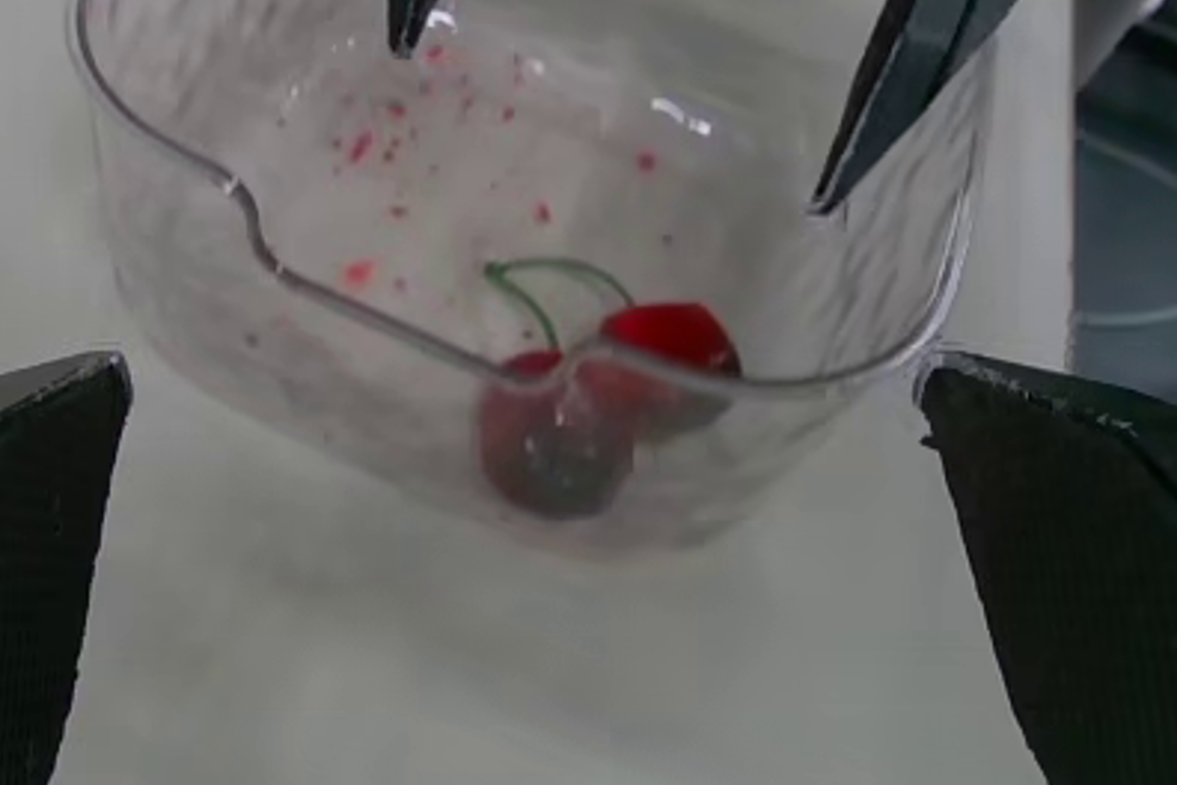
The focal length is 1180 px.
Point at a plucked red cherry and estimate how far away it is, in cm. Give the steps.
Position in the image: (554, 447)
Opposite edges: (480, 451), (631, 451)
Size in pixels = 631 - 480 = 151 px
True size ~ 2.9 cm
Distance = focal length * true size / size in pixels = 1180 * 2.9 / 151 = 22.7 cm
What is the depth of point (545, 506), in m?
0.222
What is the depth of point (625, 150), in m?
0.290
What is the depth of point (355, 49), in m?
0.298
